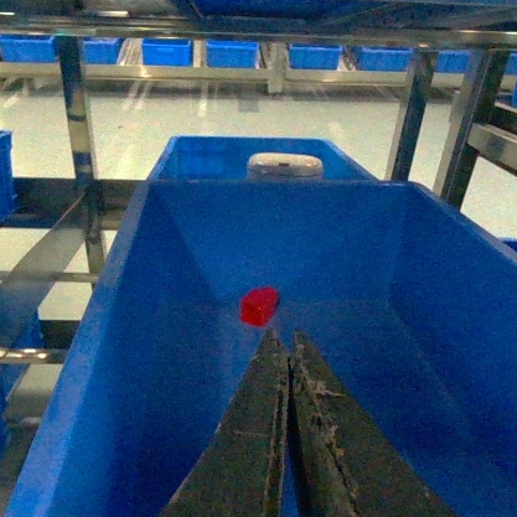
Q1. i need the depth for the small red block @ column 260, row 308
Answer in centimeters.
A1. 61.7 cm

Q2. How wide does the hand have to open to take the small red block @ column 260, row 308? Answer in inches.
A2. 1.7 in

